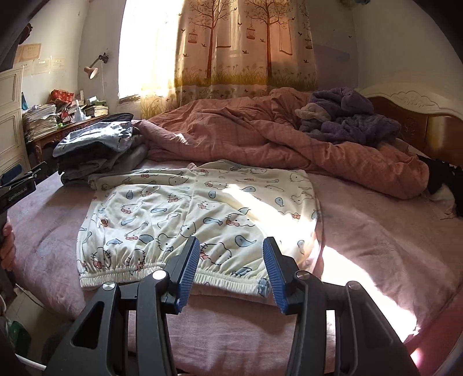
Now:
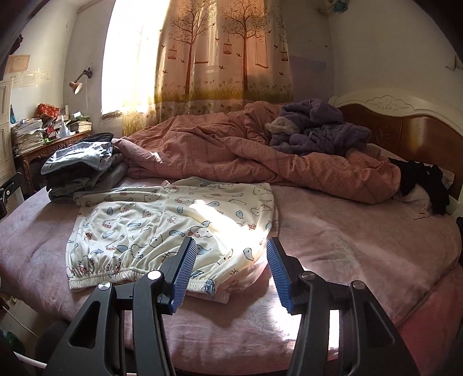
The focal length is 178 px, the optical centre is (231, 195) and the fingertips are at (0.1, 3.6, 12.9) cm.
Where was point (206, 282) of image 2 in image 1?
[259, 283]
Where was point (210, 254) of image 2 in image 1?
[256, 247]
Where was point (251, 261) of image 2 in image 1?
[303, 256]
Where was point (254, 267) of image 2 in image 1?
[308, 262]
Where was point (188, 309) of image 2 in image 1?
[232, 314]
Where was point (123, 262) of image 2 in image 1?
[148, 256]
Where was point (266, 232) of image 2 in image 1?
[314, 222]
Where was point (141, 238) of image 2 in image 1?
[169, 226]
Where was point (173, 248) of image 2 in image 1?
[211, 239]
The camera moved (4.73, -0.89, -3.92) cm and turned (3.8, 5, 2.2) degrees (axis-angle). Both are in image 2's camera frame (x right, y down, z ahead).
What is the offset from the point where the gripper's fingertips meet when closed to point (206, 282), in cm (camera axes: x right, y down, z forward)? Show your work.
Same point in image 1: (259, 283)
Lens distortion: too large to triangulate
Estimated depth ≈ 19.5 cm
Right of the camera ≈ -3.0 cm
Down from the camera ≈ 10.6 cm
Offset = (right, down, depth) - fingertips = (-3.0, 10.6, 19.5) - (0.1, 3.6, 12.9) = (-3.1, 7.0, 6.6) cm
Between the fingers? no
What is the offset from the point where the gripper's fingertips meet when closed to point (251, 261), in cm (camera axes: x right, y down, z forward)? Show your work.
Same point in image 1: (303, 256)
Lens distortion: too large to triangulate
Estimated depth ≈ 23.3 cm
Right of the camera ≈ 2.8 cm
Down from the camera ≈ 9.2 cm
Offset = (right, down, depth) - fingertips = (2.8, 9.2, 23.3) - (0.1, 3.6, 12.9) = (2.7, 5.6, 10.4) cm
Between the fingers? no
